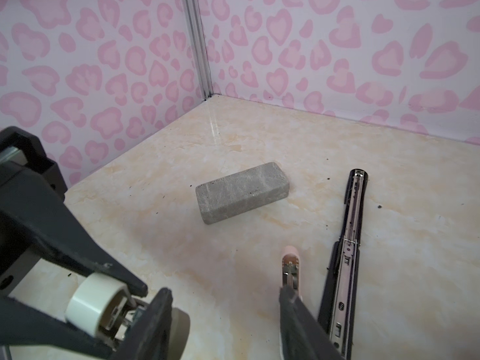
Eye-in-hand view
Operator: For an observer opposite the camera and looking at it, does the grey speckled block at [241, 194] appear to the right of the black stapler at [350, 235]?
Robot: Yes.
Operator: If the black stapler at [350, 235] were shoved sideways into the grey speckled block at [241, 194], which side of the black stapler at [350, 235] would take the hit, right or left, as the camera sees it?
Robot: Left.
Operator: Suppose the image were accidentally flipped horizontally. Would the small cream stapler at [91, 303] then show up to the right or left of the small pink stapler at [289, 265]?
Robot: Right.
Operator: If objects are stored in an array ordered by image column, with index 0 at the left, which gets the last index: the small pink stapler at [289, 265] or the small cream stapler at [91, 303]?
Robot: The small pink stapler.
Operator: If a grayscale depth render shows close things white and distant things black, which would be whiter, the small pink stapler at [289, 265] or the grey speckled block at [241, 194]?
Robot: The small pink stapler.
